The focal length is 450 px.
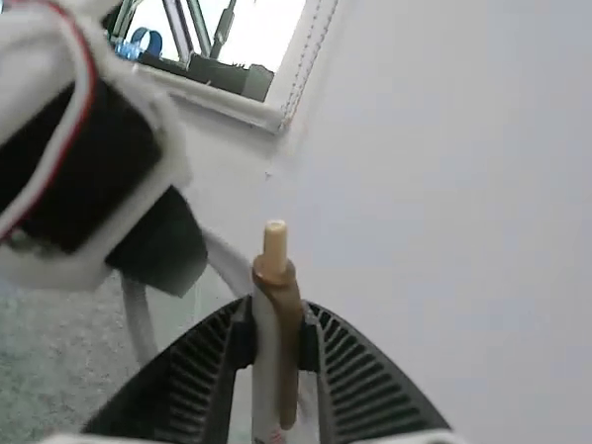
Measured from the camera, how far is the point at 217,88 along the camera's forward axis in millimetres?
629

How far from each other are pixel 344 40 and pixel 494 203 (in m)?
0.273

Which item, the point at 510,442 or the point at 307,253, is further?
the point at 307,253

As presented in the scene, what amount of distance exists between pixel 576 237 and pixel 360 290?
20.4cm

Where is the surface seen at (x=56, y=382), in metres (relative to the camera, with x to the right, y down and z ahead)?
(-0.172, 0.116, 0.328)

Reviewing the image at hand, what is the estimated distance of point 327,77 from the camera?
54.6 cm

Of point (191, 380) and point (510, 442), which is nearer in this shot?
point (191, 380)

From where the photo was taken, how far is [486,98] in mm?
431

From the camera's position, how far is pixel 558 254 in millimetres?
374

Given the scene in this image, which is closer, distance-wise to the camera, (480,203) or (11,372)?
(11,372)

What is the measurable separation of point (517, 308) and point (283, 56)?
1.343ft

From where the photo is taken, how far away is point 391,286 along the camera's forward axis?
0.453 meters

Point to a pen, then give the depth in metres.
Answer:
[274,279], 0.119 metres

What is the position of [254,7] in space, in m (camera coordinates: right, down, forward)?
(-0.074, -0.389, 0.812)

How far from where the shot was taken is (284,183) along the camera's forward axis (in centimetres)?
55.4

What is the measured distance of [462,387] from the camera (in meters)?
0.399

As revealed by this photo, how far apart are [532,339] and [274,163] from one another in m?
0.346

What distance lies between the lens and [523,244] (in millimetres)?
391
